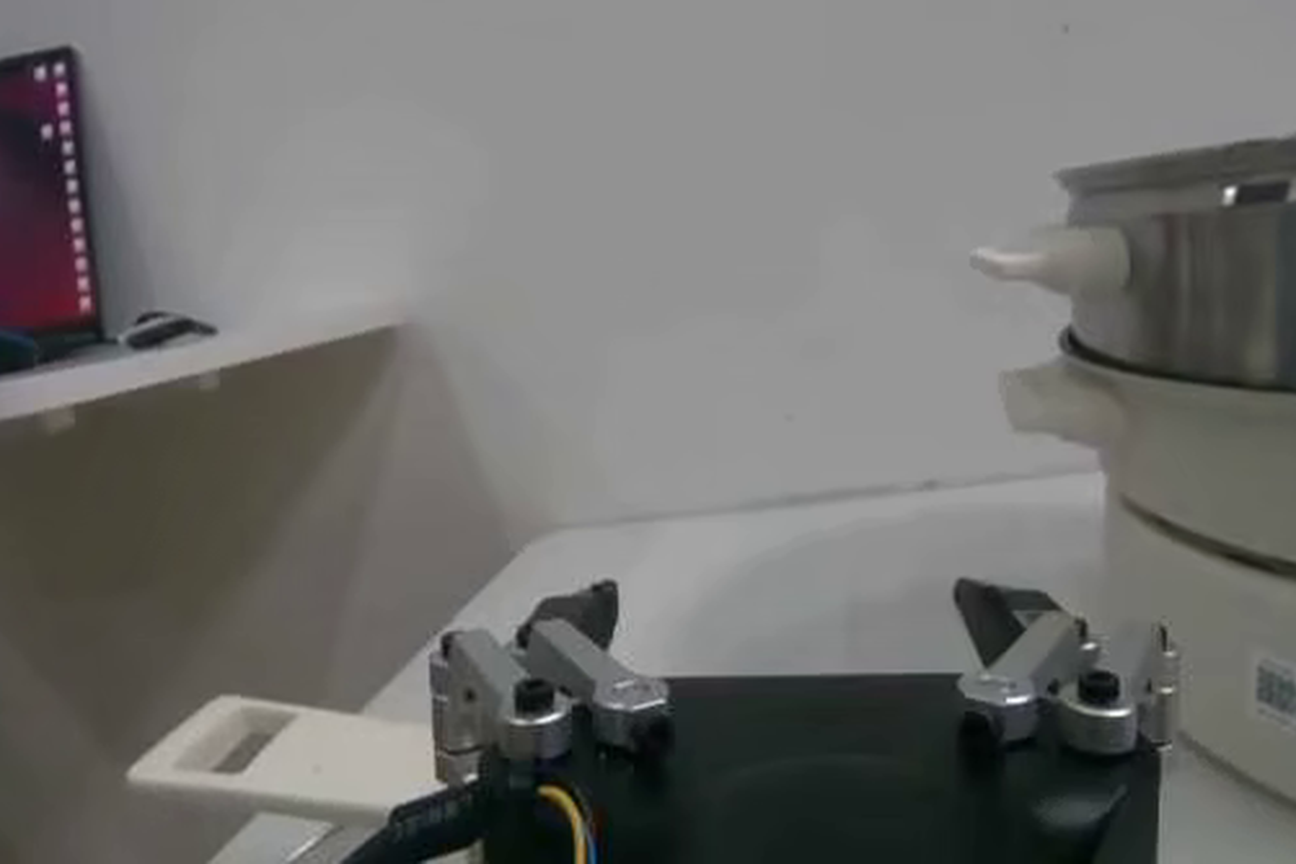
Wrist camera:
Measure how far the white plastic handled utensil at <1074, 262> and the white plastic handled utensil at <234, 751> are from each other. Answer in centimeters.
32.8 cm
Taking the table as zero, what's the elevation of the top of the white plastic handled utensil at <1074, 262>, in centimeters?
20.5 cm
